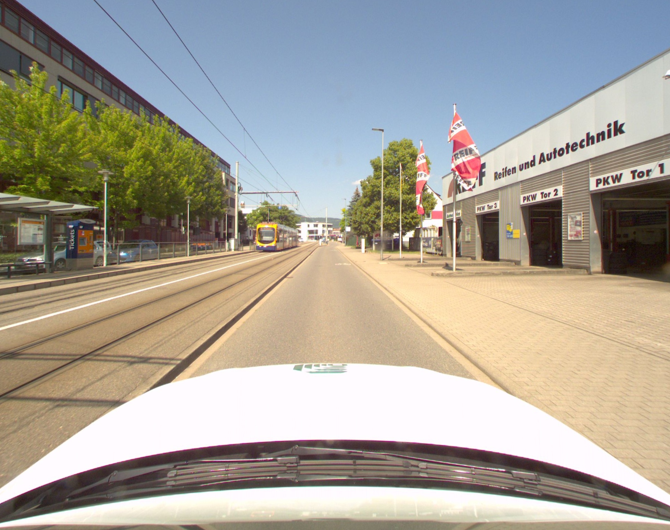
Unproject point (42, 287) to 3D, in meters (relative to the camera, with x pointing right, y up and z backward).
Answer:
(-8.15, -0.62, -8.84)

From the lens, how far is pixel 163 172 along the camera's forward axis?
24941 millimetres

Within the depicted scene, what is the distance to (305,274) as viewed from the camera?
14.7m

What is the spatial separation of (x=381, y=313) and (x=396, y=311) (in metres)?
0.48

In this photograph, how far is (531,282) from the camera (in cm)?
1063

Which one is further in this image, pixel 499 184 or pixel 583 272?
pixel 499 184

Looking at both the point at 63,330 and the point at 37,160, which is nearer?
the point at 63,330

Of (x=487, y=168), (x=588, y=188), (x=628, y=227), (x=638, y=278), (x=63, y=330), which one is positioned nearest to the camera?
(x=63, y=330)

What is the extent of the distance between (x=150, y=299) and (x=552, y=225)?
24207 millimetres

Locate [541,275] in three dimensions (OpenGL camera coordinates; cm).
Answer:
(731, -34, -1237)

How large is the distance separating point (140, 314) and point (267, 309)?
8.09ft

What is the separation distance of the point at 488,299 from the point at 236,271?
10307 millimetres

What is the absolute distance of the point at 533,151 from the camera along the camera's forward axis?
16.1m

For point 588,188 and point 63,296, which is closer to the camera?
point 63,296

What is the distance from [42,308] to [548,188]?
1823 cm

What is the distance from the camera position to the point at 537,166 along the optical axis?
1589 cm

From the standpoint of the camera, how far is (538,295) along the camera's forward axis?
8453 mm

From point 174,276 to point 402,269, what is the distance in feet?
32.4

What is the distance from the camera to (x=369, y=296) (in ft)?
28.8

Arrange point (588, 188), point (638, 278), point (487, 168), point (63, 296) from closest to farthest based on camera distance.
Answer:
point (63, 296) → point (638, 278) → point (588, 188) → point (487, 168)

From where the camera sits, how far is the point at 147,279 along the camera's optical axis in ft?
37.1

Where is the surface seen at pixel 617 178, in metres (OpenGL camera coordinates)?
(9.49, 2.92, -11.62)

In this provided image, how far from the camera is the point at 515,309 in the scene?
22.9 feet
